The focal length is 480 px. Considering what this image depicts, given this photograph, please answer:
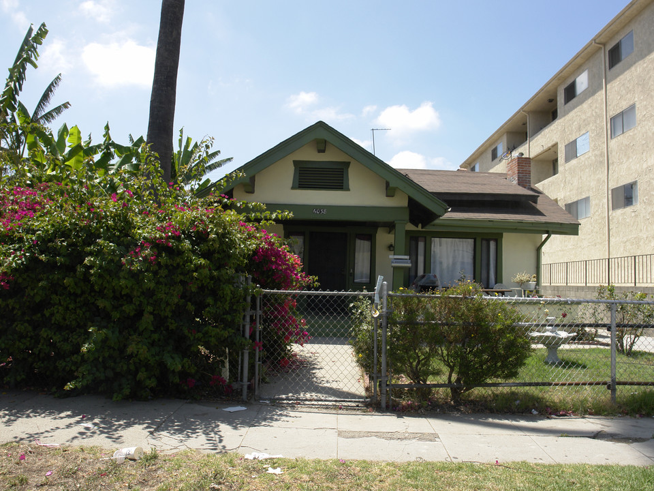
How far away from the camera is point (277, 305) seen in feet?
20.7

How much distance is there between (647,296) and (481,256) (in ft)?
15.9

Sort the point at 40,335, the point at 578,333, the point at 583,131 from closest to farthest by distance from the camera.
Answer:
the point at 40,335 → the point at 578,333 → the point at 583,131

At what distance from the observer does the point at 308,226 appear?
1316cm

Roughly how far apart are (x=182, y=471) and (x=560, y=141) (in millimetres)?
24276

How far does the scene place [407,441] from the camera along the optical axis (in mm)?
4577

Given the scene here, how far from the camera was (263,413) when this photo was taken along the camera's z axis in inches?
210

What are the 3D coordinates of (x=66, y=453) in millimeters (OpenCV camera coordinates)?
(-2151, 1719, 4022)

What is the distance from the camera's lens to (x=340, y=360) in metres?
8.18

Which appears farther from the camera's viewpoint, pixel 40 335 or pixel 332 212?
pixel 332 212

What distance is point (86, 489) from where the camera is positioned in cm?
343

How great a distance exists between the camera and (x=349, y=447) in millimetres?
4388

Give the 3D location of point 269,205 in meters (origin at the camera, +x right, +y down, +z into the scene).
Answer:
(-1.36, -0.94, 11.46)

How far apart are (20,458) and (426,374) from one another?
13.2ft

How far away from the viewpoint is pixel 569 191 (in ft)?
73.8

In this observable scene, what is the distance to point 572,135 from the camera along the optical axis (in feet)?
73.6

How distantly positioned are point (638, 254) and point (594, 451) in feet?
52.0

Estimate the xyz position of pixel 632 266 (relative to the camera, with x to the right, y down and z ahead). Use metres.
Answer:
(10.80, 0.76, 16.86)

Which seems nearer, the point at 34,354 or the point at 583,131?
the point at 34,354

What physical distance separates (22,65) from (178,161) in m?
5.11

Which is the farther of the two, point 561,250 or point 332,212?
point 561,250

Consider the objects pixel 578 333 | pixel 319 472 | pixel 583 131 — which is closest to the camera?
pixel 319 472

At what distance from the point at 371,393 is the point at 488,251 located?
8933 mm
